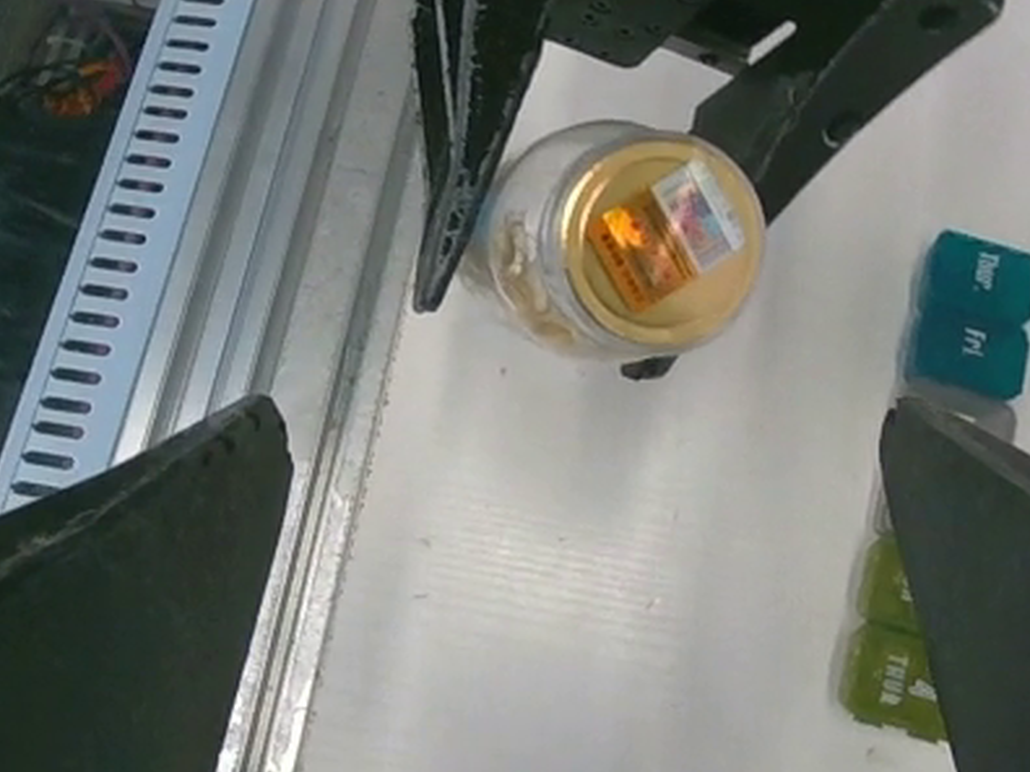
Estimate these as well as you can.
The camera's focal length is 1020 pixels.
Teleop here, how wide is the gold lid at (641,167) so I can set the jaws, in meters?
roughly 0.036 m

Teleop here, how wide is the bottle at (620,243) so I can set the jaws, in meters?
roughly 0.042 m

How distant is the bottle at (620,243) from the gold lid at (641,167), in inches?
Straight line: 0.5 in.

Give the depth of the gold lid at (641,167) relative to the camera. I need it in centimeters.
The camera is 17.3 cm from the gold lid at (641,167).

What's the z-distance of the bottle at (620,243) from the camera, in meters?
It's 0.172 m away.

